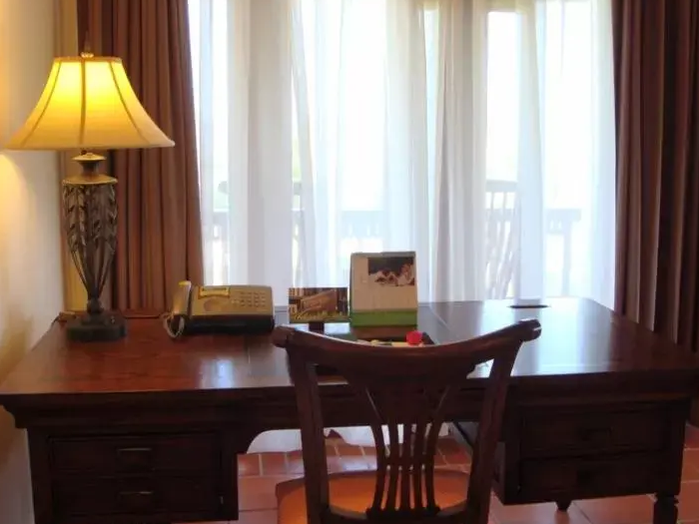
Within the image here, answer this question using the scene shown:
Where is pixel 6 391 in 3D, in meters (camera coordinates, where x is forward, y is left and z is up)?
(1.84, 0.70, -0.27)

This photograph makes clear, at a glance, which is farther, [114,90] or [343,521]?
[114,90]

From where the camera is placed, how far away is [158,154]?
3.08 metres

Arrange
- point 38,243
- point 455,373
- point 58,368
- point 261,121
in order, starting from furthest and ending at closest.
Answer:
point 261,121
point 38,243
point 58,368
point 455,373

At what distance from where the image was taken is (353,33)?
3.21 meters

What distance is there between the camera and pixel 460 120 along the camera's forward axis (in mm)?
3311

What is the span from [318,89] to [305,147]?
0.21 metres

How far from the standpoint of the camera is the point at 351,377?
5.12ft

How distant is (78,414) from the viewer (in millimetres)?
1882

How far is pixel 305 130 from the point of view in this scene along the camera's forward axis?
3220 millimetres

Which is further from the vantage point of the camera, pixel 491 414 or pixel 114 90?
pixel 114 90

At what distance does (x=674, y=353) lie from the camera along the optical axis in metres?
2.12

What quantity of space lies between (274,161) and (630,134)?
4.36 ft

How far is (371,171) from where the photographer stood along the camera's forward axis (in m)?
3.32

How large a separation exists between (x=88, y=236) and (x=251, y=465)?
133 centimetres

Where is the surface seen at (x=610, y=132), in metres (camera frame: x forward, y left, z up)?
(3.39, -0.99, 0.49)

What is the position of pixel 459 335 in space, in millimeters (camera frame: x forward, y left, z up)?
(2301, -284, -190)

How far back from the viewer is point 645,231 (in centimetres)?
342

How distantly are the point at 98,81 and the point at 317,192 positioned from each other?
3.99 ft

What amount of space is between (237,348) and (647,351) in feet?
3.25

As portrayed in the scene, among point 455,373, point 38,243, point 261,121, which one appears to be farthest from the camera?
point 261,121

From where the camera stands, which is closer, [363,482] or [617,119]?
[363,482]

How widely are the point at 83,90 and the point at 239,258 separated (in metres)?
1.21
